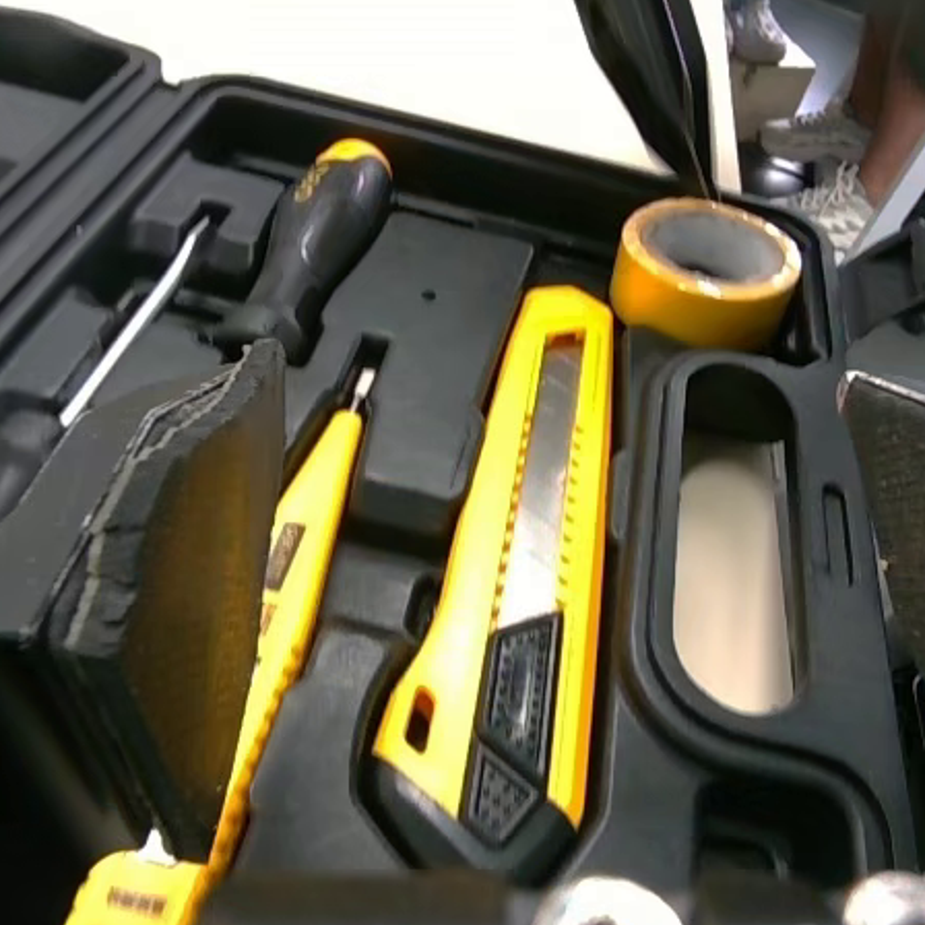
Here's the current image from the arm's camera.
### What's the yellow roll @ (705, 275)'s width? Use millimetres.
Approx. 46 mm

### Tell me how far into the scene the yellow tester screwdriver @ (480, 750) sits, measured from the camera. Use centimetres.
Approx. 13.4 cm

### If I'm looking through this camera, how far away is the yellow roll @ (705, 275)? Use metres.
Approx. 0.223 m

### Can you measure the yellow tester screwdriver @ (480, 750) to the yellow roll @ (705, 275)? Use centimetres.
Approx. 14.4 cm

